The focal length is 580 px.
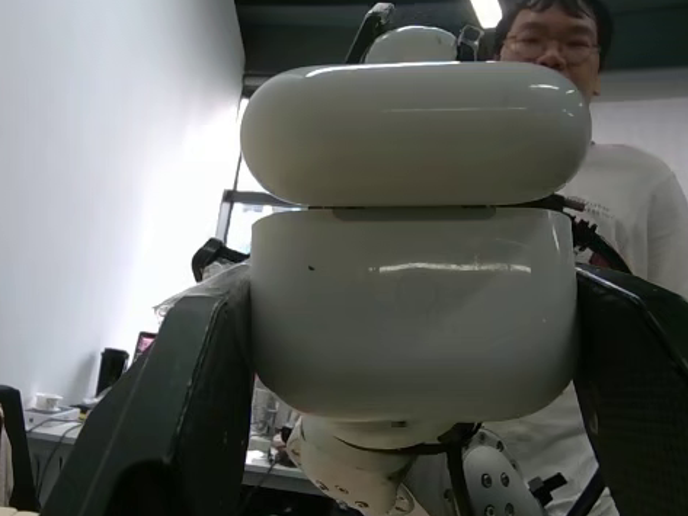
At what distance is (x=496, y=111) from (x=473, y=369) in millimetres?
38

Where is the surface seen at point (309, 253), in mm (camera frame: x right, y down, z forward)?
(-6, -1, 90)

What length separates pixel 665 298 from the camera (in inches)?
3.03

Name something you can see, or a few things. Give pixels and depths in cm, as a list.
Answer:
- person (636, 226): 92.2 cm
- case (415, 313): 8.7 cm

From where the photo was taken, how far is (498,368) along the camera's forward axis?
3.35 inches

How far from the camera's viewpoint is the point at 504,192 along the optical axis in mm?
87

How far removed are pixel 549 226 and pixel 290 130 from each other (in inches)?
1.69

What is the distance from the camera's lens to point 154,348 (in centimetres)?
7.1

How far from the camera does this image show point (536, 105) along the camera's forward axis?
0.08 meters

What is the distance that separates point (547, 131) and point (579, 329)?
0.106 ft

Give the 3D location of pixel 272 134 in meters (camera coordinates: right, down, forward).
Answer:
(-0.011, -0.018, 0.085)

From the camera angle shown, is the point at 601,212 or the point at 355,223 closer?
the point at 355,223

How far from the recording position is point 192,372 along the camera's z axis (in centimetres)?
6.6

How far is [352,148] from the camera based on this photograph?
0.08 metres

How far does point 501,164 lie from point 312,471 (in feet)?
0.60

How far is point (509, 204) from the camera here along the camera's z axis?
9.0 cm
